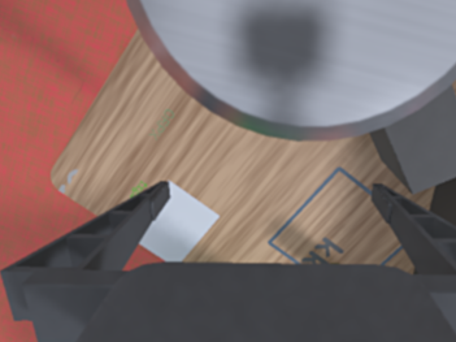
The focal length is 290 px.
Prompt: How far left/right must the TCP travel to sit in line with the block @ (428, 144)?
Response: 69 millimetres to the right.

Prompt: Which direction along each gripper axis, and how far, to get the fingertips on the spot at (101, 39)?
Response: 96 millimetres to the left; 72 millimetres up; 43 millimetres forward.

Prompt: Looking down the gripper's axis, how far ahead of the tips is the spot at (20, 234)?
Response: 45 millimetres.

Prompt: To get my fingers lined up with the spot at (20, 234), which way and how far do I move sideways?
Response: 175 millimetres to the left.

